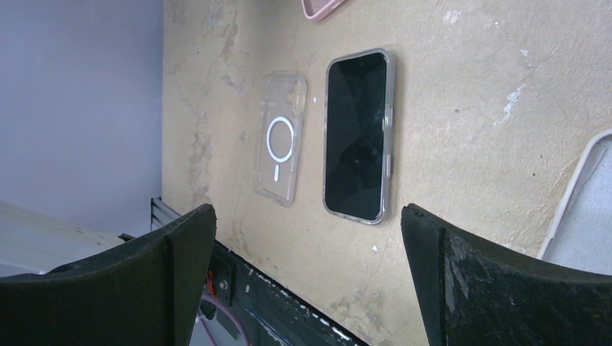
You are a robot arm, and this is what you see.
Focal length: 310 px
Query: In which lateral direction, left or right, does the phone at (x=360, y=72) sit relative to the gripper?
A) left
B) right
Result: B
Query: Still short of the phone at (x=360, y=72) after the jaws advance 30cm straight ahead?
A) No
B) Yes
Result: A
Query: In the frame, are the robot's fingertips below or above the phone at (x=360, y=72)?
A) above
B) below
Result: B
